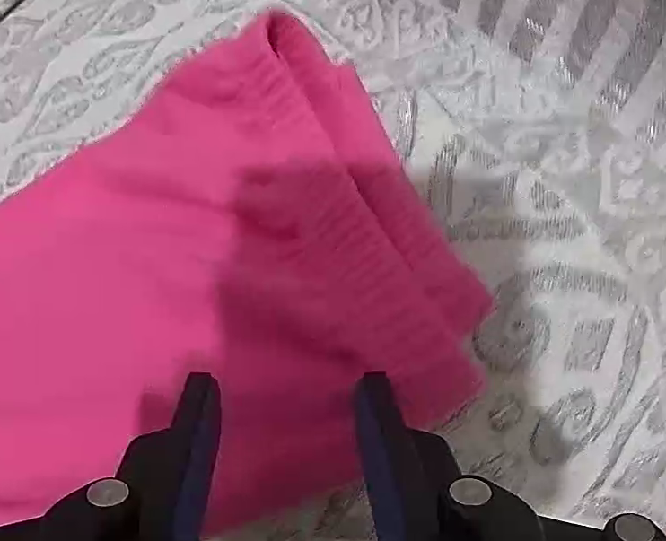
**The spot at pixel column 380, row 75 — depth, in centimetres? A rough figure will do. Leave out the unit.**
24

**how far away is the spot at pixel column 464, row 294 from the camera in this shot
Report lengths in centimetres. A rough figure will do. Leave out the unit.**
17

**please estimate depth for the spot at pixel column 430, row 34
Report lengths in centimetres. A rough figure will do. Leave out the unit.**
24

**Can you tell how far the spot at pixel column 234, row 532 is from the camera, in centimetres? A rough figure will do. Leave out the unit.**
16

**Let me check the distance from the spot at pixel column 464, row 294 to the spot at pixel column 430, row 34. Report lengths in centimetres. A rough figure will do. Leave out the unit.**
14

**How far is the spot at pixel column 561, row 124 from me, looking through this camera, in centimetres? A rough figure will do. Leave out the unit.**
20

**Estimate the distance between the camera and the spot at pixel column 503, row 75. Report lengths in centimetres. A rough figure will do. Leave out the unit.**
22

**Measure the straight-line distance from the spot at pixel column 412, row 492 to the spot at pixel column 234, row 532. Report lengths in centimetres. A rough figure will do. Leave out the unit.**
10

